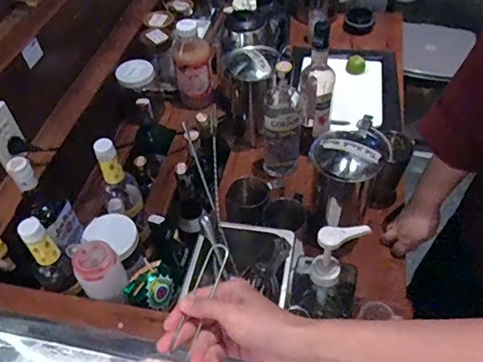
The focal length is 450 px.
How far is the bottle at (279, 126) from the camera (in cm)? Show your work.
Endpoints: (284, 60), (281, 177)
Actual size ≈ 23.9 cm
Size in the image = √((284 − 281)² + (177 − 60)²) = 117 px
Depth = focal length × actual size ÷ size in the image = 450 × 23.9 ÷ 117 = 91.9 cm
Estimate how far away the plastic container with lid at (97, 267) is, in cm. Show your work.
Endpoints: (73, 272), (126, 272)
Actual size ≈ 7.8 cm
Size in the image = 126 − 73 = 53 px
Depth = focal length × actual size ÷ size in the image = 450 × 7.8 ÷ 53 = 66.2 cm
